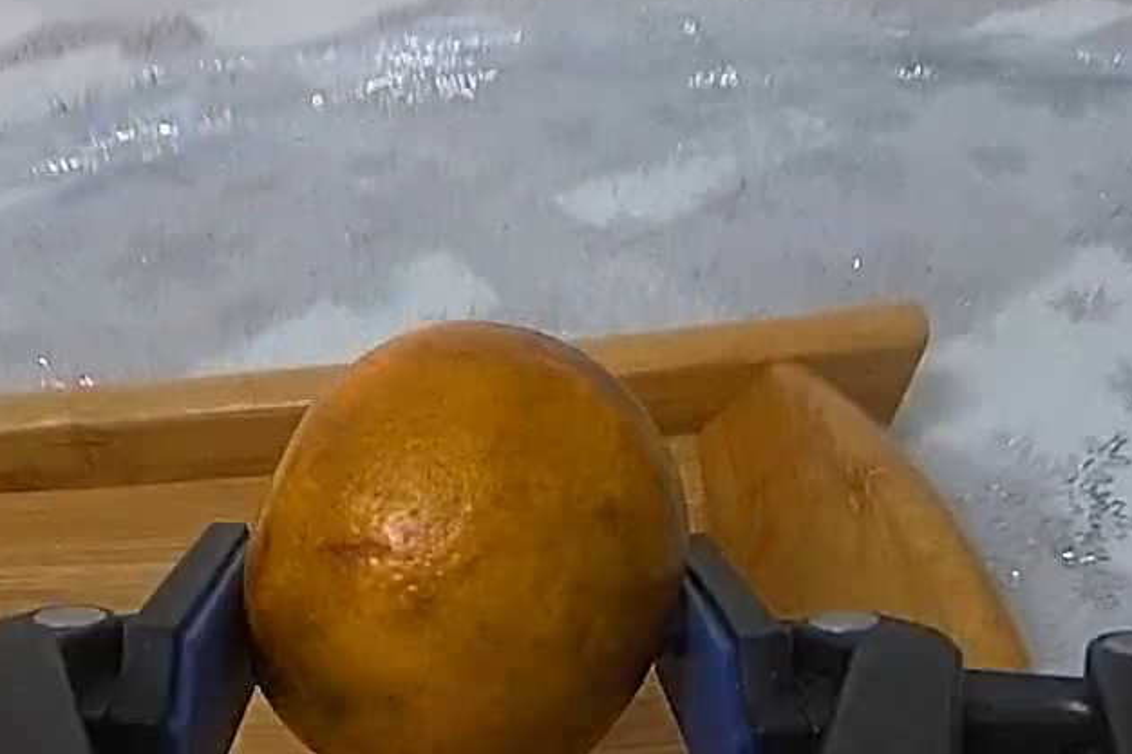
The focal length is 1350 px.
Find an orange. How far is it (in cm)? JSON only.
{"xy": [471, 541], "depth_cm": 11.0}
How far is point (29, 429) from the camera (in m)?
0.243
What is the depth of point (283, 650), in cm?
11.5
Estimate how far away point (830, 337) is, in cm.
22.7
